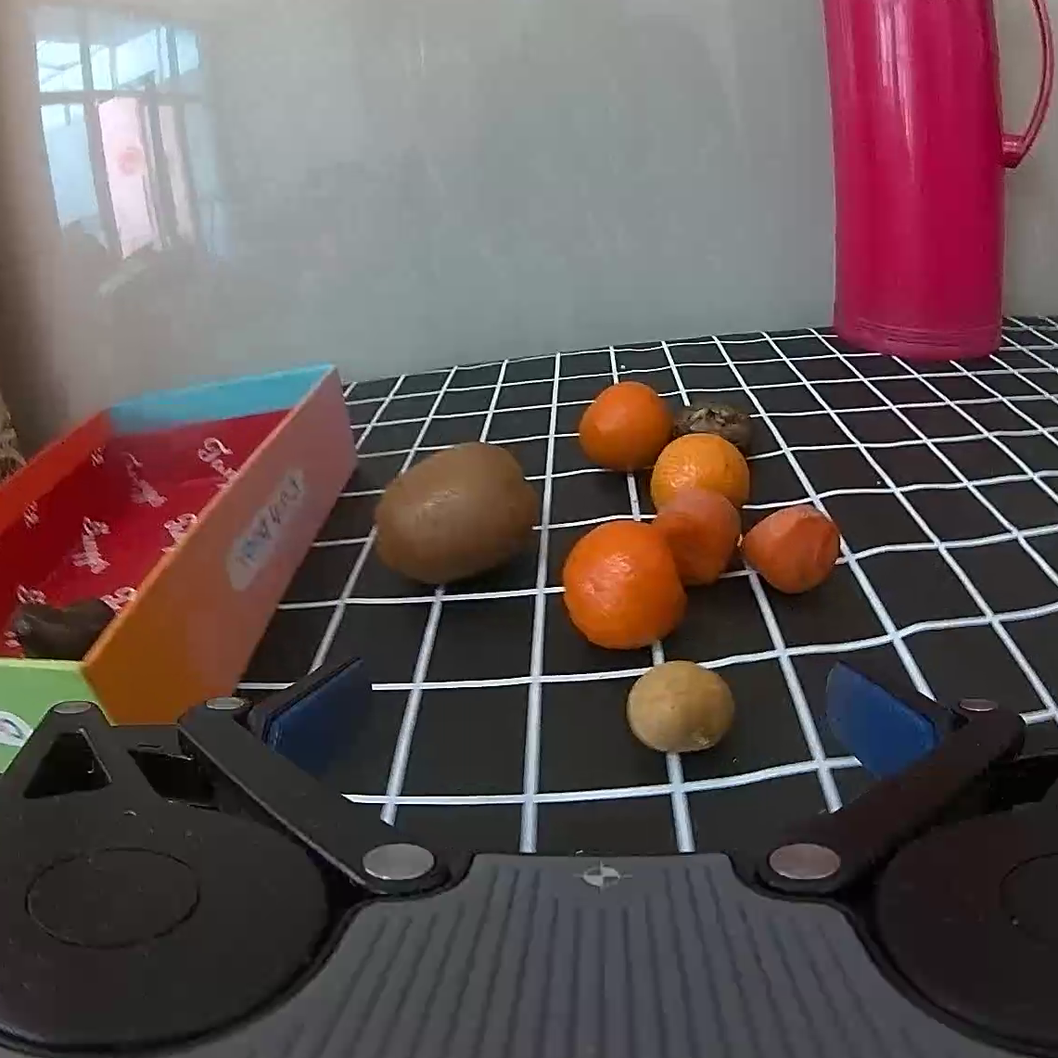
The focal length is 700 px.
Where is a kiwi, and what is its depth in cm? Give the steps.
Location: (451, 518)
Opposite edges: (378, 554), (526, 480)
Size in the image = sqrt((526 - 378)^2 + (554 - 480)^2) = 165 px
True size: about 6.3 cm
Depth = focal length * true size / size in the image = 700 * 6.3 / 165 = 26.7 cm
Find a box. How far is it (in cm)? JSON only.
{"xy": [239, 480], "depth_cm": 23.3}
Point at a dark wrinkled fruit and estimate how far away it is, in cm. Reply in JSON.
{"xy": [48, 631], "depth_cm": 19.2}
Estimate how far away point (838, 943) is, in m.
0.048
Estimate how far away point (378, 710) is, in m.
0.209
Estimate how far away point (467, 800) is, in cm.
17.6
